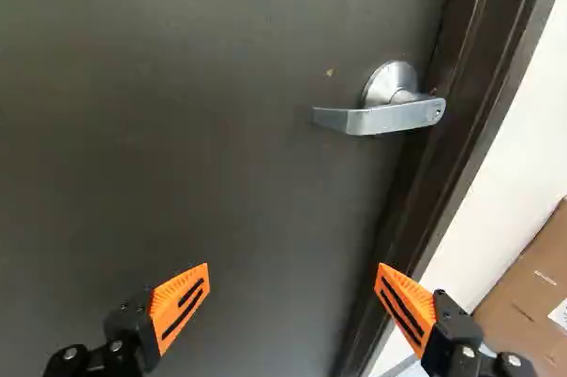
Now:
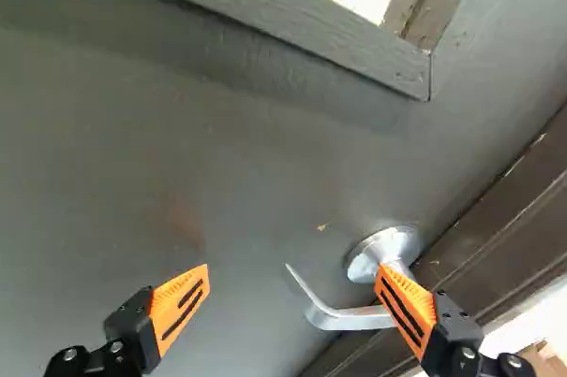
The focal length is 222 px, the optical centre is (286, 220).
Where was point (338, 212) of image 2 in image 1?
[338, 50]
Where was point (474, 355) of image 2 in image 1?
on the gripper
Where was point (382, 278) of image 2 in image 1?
on the gripper
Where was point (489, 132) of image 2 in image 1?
out of view
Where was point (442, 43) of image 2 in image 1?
out of view
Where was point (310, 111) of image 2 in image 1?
out of view
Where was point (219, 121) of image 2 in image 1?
out of view
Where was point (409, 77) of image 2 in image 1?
out of view
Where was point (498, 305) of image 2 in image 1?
[493, 83]
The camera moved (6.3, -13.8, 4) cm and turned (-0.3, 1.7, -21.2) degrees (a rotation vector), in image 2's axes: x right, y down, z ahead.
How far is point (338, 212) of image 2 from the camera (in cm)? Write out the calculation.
Match in image 1: (338, 50)
Lens distortion: small
With the camera's turn undone = (338, 50) rotated by (0.3, -1.7, 21.2) degrees = (389, 79)
Shift in y = 79 - 212 = -133 px
Pixels from centre = 79 - 220 = -141 px
Depth = (focal length * move down - pixels from centre * move ahead) / shift = (222 * (-13.8) - (-141) * 4) / (-133) = (-3063.6 - (-564)) / (-133) = -2499.6 / (-133) = 18.8 cm
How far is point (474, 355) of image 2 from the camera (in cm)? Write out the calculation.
Match in image 1: it moves with the camera, so can't triangulate
Estimated depth: about 10.0 cm
